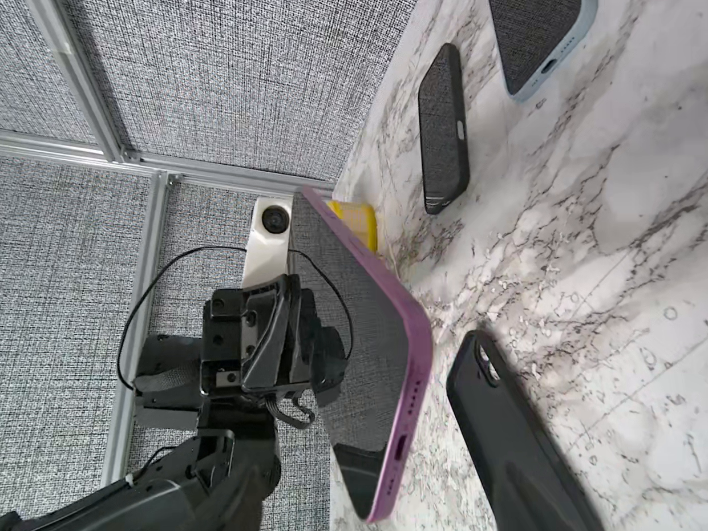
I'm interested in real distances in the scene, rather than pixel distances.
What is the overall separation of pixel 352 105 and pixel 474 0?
39.2 centimetres

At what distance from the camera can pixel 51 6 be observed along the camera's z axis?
0.536 m

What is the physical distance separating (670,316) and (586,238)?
0.060 meters

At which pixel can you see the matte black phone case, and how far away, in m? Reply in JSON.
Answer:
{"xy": [516, 428], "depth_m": 0.244}

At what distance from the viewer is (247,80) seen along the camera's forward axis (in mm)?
681

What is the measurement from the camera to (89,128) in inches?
30.11

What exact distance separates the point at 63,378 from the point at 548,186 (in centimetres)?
87.2

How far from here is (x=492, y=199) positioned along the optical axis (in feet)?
0.988

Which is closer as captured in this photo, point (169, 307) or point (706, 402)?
point (706, 402)

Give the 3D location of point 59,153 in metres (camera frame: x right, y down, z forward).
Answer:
(-0.610, -0.219, 0.840)

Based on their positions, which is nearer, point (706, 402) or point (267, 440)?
point (706, 402)

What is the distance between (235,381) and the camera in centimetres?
26.9

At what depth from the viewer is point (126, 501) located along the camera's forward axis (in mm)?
338

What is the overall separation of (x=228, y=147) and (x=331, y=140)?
0.745ft

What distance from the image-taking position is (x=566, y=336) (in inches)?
8.60

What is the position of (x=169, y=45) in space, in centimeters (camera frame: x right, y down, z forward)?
(-28.6, -32.2, 62.1)

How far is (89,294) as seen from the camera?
801 mm

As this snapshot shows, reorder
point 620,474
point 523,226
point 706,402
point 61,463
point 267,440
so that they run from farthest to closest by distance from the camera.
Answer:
point 61,463
point 267,440
point 523,226
point 620,474
point 706,402
